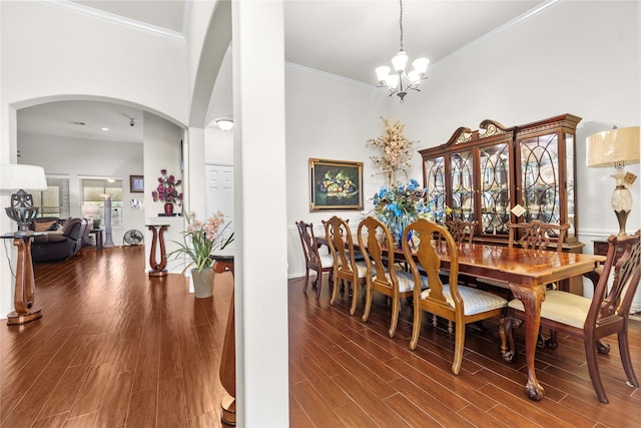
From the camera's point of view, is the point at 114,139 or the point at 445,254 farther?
the point at 114,139

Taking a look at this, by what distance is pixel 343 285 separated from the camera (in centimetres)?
404

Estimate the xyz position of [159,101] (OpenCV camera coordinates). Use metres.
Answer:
(-2.11, -1.47, 3.64)

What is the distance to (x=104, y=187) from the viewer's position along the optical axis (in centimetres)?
881

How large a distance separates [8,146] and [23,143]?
6.92 meters

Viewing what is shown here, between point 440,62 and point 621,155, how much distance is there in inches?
119

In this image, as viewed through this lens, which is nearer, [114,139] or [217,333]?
[217,333]

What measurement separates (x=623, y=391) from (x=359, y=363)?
155cm

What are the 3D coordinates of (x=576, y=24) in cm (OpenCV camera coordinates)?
(285, -211, 309)

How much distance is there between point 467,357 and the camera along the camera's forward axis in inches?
80.9

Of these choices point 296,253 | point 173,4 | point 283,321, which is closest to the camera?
point 283,321

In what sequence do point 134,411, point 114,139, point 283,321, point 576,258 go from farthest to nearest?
1. point 114,139
2. point 576,258
3. point 134,411
4. point 283,321

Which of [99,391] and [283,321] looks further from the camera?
[99,391]

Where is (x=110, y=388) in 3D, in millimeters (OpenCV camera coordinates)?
(-1309, 1087, 1730)

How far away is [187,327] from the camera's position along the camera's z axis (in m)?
2.65

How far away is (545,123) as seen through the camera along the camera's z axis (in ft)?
9.99

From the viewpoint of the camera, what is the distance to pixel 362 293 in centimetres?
368

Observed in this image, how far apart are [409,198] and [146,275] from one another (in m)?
4.49

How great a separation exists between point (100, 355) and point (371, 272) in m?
2.37

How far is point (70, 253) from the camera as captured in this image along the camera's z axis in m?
6.27

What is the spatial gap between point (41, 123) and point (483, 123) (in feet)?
31.8

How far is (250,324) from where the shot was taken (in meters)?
1.09

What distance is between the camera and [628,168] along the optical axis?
2787mm
